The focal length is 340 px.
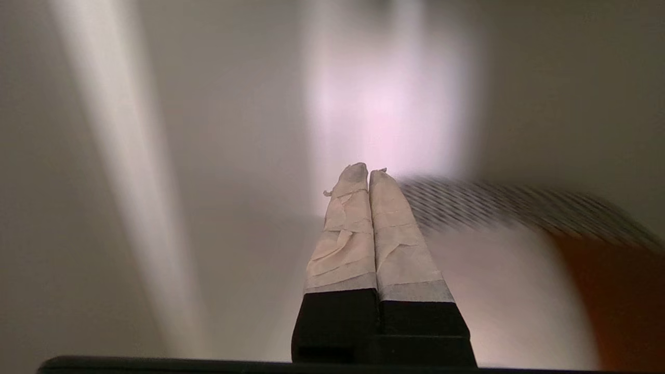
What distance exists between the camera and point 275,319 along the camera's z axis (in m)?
0.311

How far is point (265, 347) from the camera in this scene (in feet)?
0.990
